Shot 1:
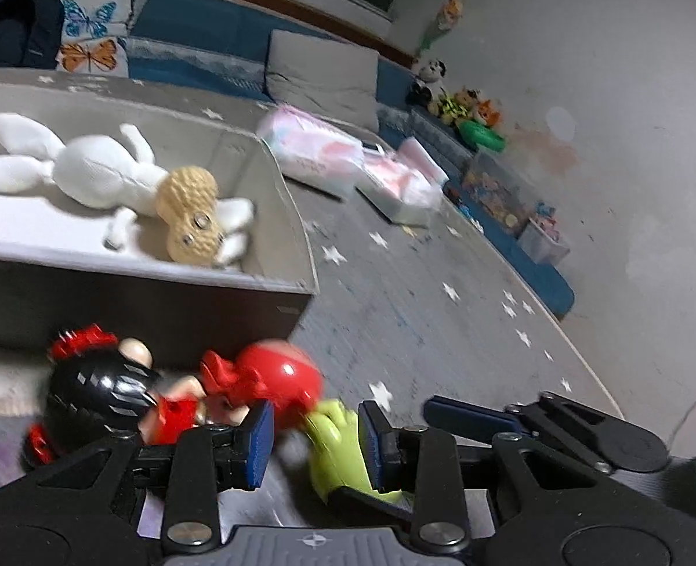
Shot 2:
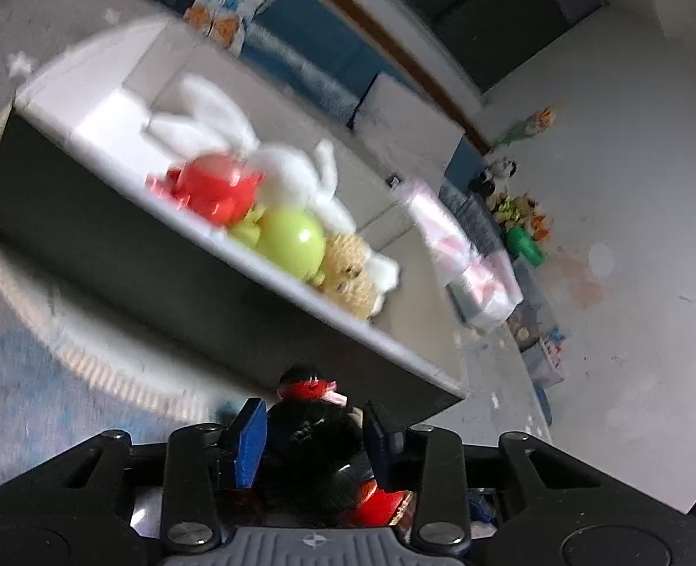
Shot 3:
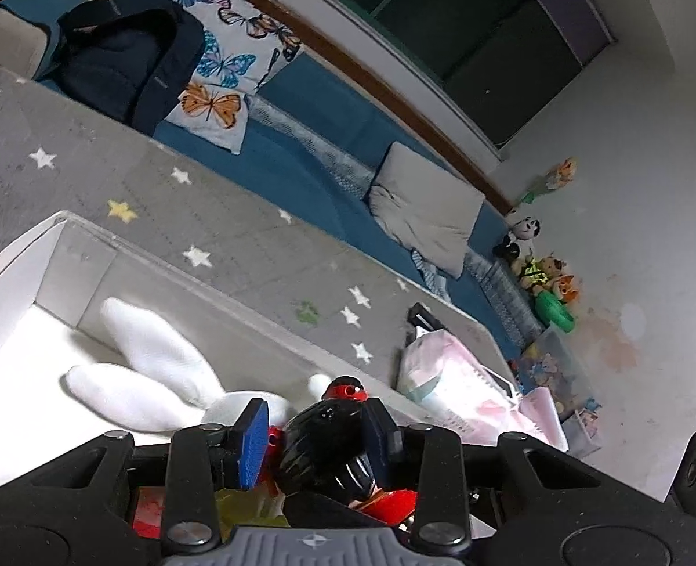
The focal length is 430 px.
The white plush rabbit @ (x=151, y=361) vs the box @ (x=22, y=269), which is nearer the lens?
The box
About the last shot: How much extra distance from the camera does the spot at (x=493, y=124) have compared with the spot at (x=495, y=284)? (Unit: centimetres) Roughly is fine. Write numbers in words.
Fifty-two centimetres
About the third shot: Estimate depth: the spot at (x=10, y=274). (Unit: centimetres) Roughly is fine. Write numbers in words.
Fourteen centimetres
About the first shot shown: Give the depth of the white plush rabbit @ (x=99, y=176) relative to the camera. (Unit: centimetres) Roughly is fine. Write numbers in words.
Twenty-five centimetres
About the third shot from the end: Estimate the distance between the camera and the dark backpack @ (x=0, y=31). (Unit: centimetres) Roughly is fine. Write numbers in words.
Seventy-four centimetres
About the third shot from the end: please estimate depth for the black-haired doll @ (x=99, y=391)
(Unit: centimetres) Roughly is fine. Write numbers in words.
Fourteen centimetres
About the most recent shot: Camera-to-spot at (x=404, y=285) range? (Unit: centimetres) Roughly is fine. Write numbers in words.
Sixty-three centimetres
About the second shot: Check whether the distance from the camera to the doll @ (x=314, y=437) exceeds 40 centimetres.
No
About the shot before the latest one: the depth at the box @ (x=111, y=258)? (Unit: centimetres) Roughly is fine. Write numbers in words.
Sixteen centimetres
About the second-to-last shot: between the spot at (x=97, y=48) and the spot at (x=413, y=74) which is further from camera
The spot at (x=413, y=74)
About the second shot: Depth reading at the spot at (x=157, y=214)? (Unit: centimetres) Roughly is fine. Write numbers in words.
Fifteen centimetres
